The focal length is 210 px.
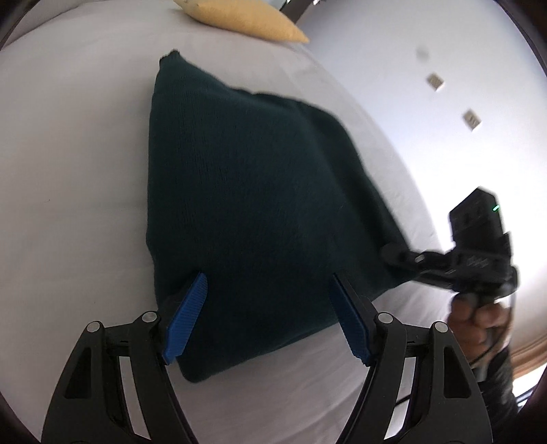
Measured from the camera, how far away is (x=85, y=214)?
127mm

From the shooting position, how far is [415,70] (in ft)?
2.40

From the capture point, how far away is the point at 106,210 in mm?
139
